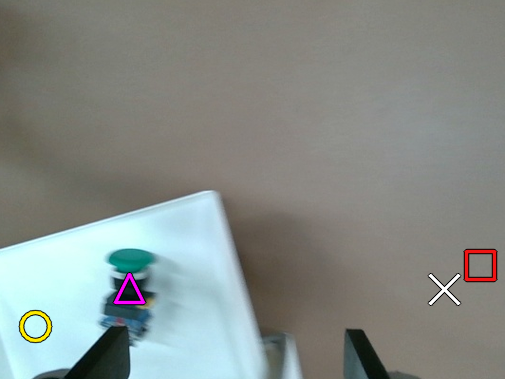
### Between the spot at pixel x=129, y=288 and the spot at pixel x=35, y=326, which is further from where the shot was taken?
the spot at pixel x=35, y=326

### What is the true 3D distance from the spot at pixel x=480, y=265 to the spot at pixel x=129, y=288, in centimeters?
~35.1 cm

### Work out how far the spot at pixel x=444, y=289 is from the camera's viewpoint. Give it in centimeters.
~37.4 cm

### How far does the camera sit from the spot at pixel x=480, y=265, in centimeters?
~36.7 cm

